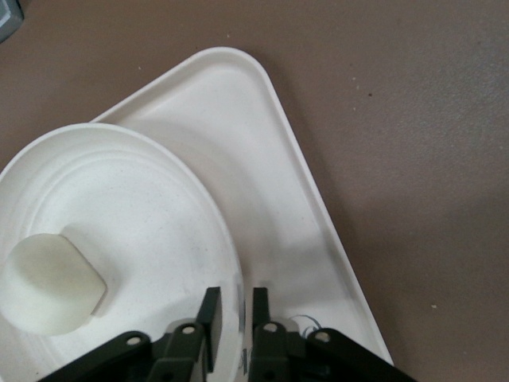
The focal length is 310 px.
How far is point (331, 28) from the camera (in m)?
0.163
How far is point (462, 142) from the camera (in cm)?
14.6
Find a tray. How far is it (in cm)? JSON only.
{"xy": [238, 134], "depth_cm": 17.6}
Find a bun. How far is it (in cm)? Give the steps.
Position in the image: (49, 282)
Edges: (12, 250), (79, 326)
Apparent size = sqrt((79 - 12)^2 + (326 - 250)^2) = 101 px
Physical size ≈ 6.0 cm
Depth = focal length * physical size / apparent size = 310 * 6.0 / 101 = 18.4 cm
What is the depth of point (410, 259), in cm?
15.4
